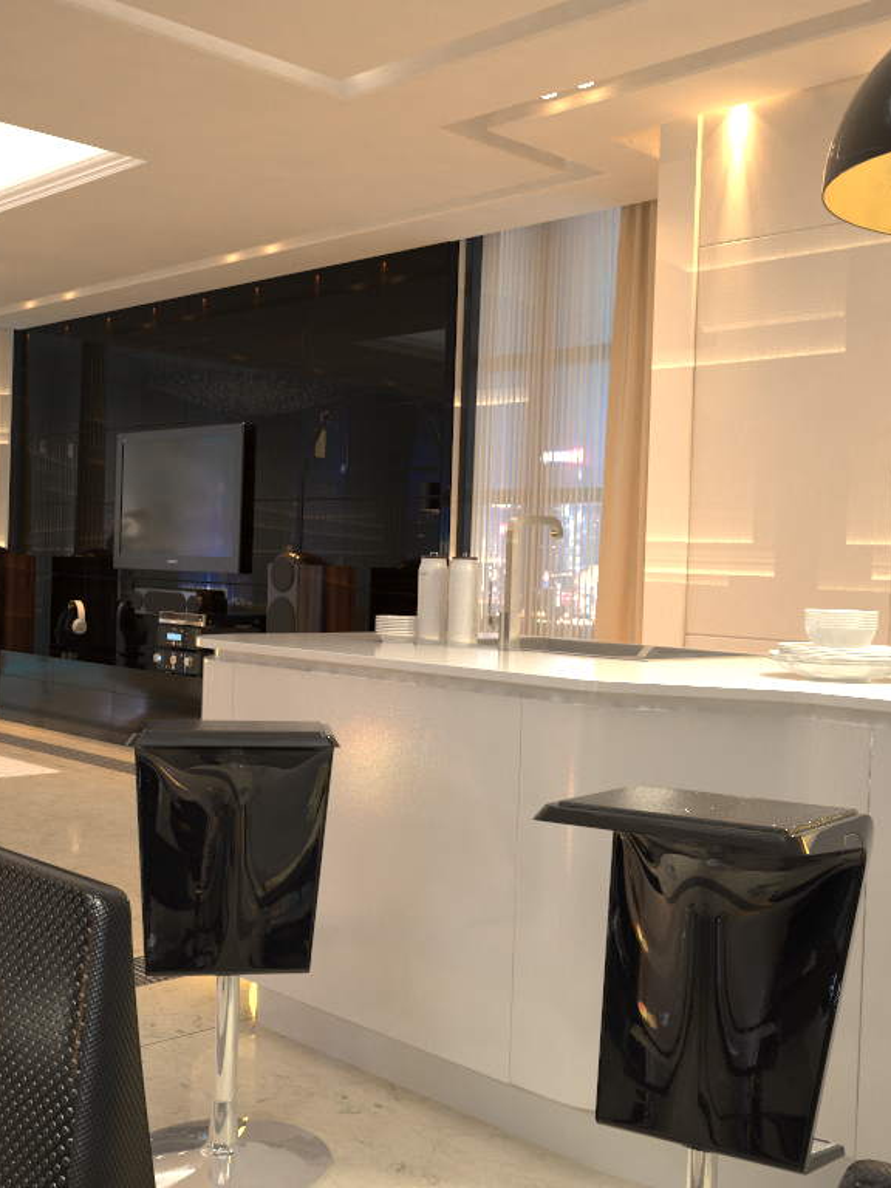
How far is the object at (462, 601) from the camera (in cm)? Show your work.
Edge pixels: (465, 556), (462, 645)
Actual span ≈ 20.7 cm
Span in pixels = sqrt((465 - 462)^2 + (645 - 556)^2) = 89 px
Focal length ≈ 1370 px
Distance from the camera = focal length * actual span / span in pixels = 1370 * 20.7 / 89 = 318.6 cm
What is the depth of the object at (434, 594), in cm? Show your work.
Edge pixels: (434, 555), (431, 641)
Actual span ≈ 20.6 cm
Span in pixels = sqrt((434 - 431)^2 + (641 - 555)^2) = 86 px
Distance from the camera = focal length * actual span / span in pixels = 1370 * 20.6 / 86 = 328.2 cm
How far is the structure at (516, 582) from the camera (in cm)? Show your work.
Edge pixels: (557, 516), (499, 650)
Actual span ≈ 33.5 cm
Span in pixels = sqrt((557 - 499)^2 + (650 - 516)^2) = 146 px
Distance from the camera = focal length * actual span / span in pixels = 1370 * 33.5 / 146 = 314.3 cm
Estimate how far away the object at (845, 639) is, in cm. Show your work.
Edge pixels: (807, 633), (874, 636)
Actual span ≈ 12.7 cm
Span in pixels = sqrt((874 - 807)^2 + (636 - 633)^2) = 67 px
Distance from the camera = focal length * actual span / span in pixels = 1370 * 12.7 / 67 = 259.7 cm
